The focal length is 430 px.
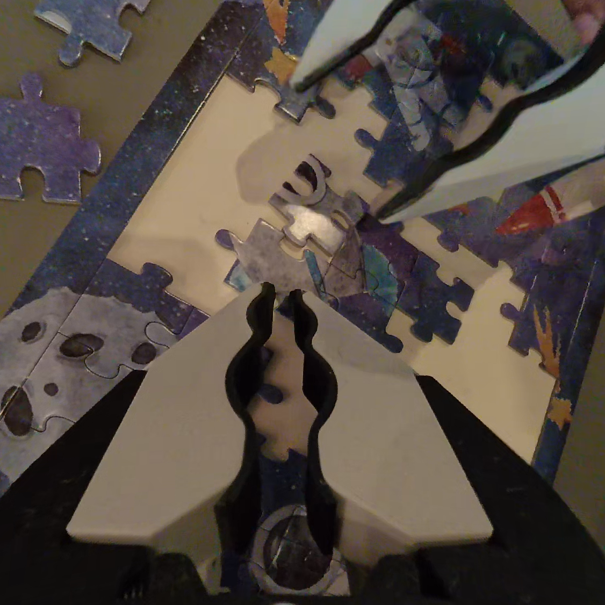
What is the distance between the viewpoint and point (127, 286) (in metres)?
0.137

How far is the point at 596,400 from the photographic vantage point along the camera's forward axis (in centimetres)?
20.6

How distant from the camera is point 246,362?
0.330 feet

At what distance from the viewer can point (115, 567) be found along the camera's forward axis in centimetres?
5.6

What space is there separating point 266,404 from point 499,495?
8.9cm

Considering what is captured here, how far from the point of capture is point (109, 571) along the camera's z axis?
0.184ft

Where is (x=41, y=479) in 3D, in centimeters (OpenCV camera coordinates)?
(-4.3, 3.0, 6.9)

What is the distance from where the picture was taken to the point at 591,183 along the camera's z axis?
229 millimetres

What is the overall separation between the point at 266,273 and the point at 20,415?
0.287 ft

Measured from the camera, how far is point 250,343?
10.4 centimetres

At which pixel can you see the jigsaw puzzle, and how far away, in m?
(132, 178), 0.144 m

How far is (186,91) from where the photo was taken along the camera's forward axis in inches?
6.14

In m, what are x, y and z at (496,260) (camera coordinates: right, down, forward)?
(0.086, -0.017, 0.197)
